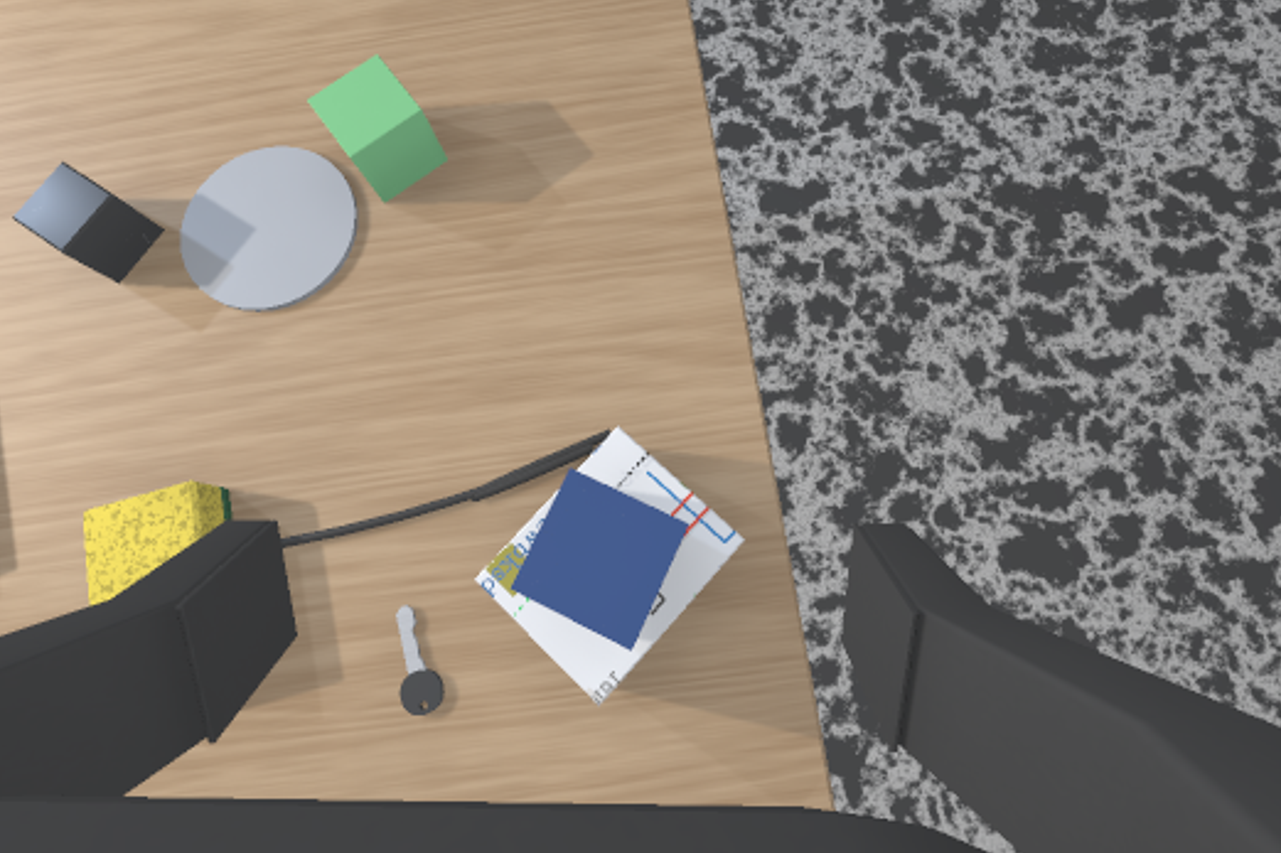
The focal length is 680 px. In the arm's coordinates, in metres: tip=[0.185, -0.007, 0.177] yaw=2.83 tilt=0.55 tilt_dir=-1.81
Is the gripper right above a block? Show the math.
Block: at (601, 559)
Spot straight below the gripper: (626, 578)
Error right in the image ≈ -0.008 m
Error up in the image ≈ 0.007 m
Image right, in the arm's axes = (cos(yaw), sin(yaw)) = (cos(2.83), sin(2.83)) = (-0.952, 0.307)
Image up, in the arm's axes = (-sin(yaw), cos(yaw)) = (-0.307, -0.952)
Move = error right × image right + error up × image up = -0.008 × (-0.952, 0.307) + 0.007 × (-0.307, -0.952) = (0.005, -0.009) m
Goal = tip + move = (0.185, -0.007) + (0.005, -0.009) = (0.190, -0.016) m
Length of the move = √(0.005² + (-0.009)²) = 0.010 m
Lined up (within 0.02 m)? 0.010 < 0.02, so yes
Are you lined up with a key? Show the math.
Key: at (419, 677)
Spot straight below the gripper: (626, 578)
Error right in the image ≈ -0.102 m
Error up in the image ≈ -0.045 m
Image right, in the arm's axes = (cos(yaw), sin(yaw)) = (cos(2.83), sin(2.83)) = (-0.952, 0.307)
Image up, in the arm's axes = (-sin(yaw), cos(yaw)) = (-0.307, -0.952)
Move = error right × image right + error up × image up = -0.102 × (-0.952, 0.307) + (-0.045) × (-0.307, -0.952) = (0.111, 0.012) m
Goal = tip + move = (0.185, -0.007) + (0.111, 0.012) = (0.296, 0.005) m
Length of the move = √(0.111² + 0.012²) = 0.112 m
Lined up (within 0.02 m)? 0.112 ≥ 0.02, so no
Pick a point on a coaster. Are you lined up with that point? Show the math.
Coaster: at (269, 229)
Spot straight below the gripper: (626, 578)
Error right in the image ≈ -0.206 m
Error up in the image ≈ 0.188 m
Image right, in the arm's axes = (cos(yaw), sin(yaw)) = (cos(2.83), sin(2.83)) = (-0.952, 0.307)
Image up, in the arm's axes = (-sin(yaw), cos(yaw)) = (-0.307, -0.952)
Move = error right × image right + error up × image up = -0.206 × (-0.952, 0.307) + 0.188 × (-0.307, -0.952) = (0.138, -0.242) m
Goal = tip + move = (0.185, -0.007) + (0.138, -0.242) = (0.323, -0.249) m
Length of the move = √(0.138² + (-0.242)²) = 0.279 m
Lined up (within 0.02 m)? 0.279 ≥ 0.02, so no
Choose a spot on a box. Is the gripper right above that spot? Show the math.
Box: at (679, 586)
Spot straight below the gripper: (626, 578)
Error right in the image ≈ 0.020 m
Error up in the image ≈ -0.002 m
Image right, in the arm's axes = (cos(yaw), sin(yaw)) = (cos(2.83), sin(2.83)) = (-0.952, 0.307)
Image up, in the arm's axes = (-sin(yaw), cos(yaw)) = (-0.307, -0.952)
Move = error right × image right + error up × image up = 0.020 × (-0.952, 0.307) + (-0.002) × (-0.307, -0.952) = (-0.018, 0.008) m
Goal = tip + move = (0.185, -0.007) + (-0.018, 0.008) = (0.167, 0.001) m
Length of the move = √((-0.018)² + 0.008²) = 0.01970 m
Lined up (within 0.02 m)? 0.01970 < 0.02, so yes
